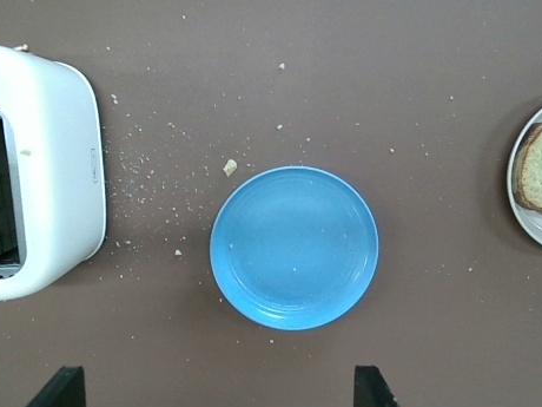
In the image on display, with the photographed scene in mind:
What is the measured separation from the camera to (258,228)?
0.548 m

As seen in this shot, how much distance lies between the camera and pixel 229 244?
548mm

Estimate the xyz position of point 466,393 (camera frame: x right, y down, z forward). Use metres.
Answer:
(0.254, 0.248, 0.605)

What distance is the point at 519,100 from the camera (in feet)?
1.808

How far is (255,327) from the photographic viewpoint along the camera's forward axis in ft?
1.886

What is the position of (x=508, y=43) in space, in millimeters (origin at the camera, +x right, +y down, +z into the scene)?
(275, -186, 540)

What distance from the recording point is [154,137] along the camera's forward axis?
53.1 centimetres

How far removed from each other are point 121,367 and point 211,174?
0.274m

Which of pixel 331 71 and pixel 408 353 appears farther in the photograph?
pixel 408 353

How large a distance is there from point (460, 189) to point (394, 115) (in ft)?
0.402

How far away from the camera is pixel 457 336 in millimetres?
593

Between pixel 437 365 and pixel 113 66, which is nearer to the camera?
pixel 113 66

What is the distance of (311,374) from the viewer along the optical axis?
589mm

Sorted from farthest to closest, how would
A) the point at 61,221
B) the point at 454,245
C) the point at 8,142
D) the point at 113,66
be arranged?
1. the point at 454,245
2. the point at 113,66
3. the point at 61,221
4. the point at 8,142

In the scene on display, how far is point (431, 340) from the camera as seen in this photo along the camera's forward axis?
591mm

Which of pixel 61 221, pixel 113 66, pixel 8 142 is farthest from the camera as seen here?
pixel 113 66

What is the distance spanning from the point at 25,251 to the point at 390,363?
1.485 feet

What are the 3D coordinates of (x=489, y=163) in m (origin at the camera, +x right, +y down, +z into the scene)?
(0.263, -0.048, 0.560)

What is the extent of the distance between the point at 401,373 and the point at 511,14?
0.455 metres

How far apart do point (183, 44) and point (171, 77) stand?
0.130 feet

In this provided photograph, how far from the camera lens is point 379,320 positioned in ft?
1.913

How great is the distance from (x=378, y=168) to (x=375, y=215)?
57 millimetres

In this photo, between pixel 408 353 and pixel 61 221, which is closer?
pixel 61 221
